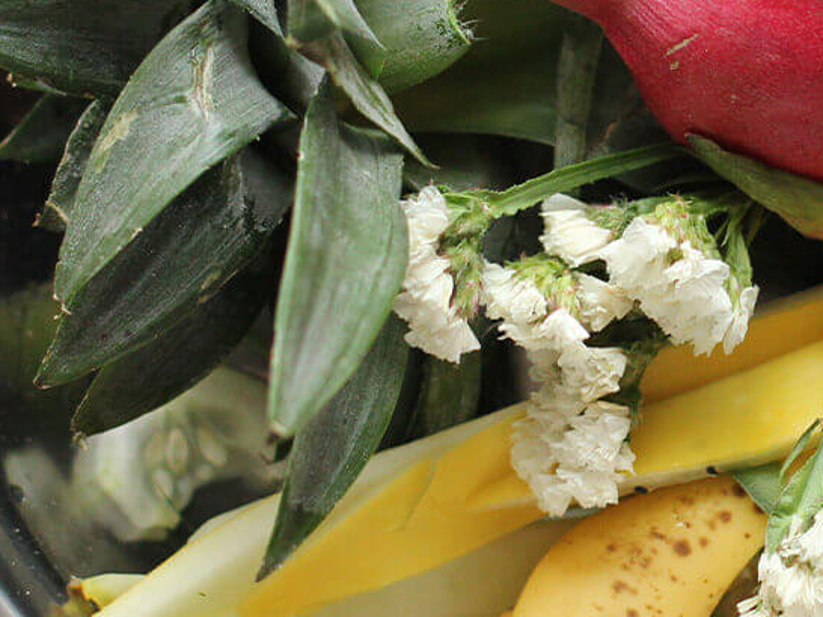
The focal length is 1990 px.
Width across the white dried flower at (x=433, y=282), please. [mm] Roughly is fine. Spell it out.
twelve millimetres
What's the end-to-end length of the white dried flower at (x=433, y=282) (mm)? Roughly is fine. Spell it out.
twenty-seven millimetres
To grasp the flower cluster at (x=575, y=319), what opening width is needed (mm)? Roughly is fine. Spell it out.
fifty-five millimetres
